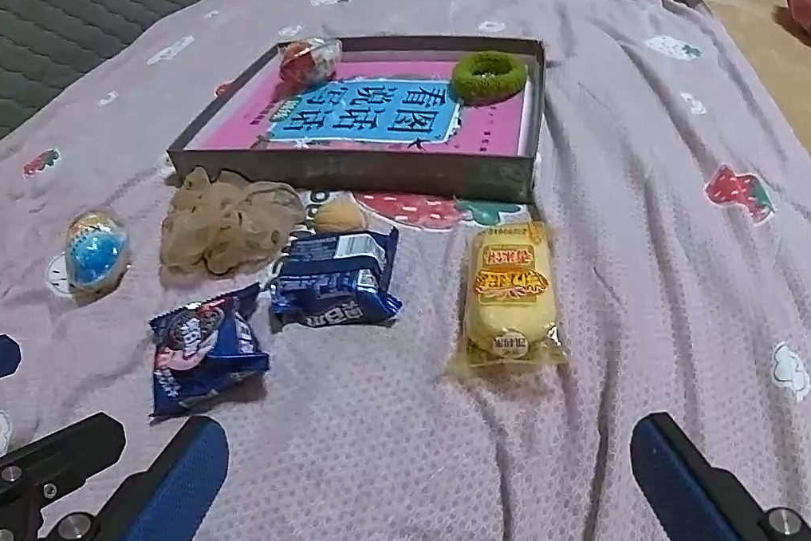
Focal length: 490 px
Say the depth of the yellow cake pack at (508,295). About 22.6 cm
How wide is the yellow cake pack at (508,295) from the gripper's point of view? About 4.2 cm
